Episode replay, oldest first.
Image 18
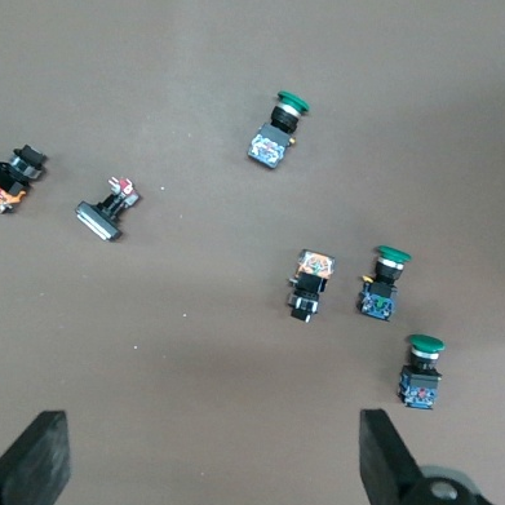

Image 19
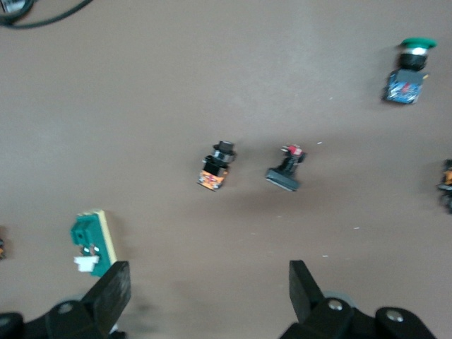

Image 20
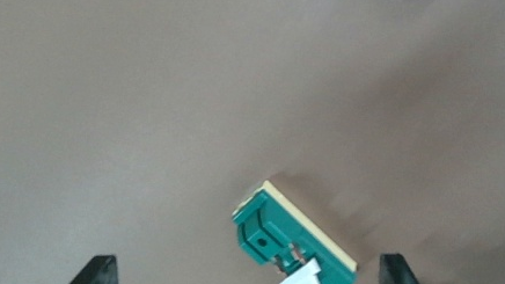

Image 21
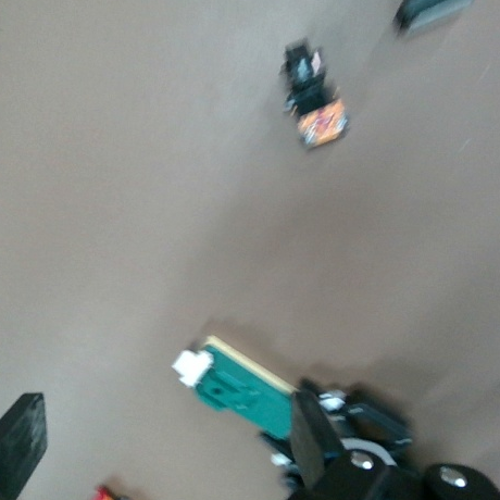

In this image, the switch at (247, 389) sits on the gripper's right.
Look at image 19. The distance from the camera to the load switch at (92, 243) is 47.8 cm.
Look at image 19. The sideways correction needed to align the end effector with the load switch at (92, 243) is 22.4 cm left.
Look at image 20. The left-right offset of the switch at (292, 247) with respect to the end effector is 2.5 cm right.
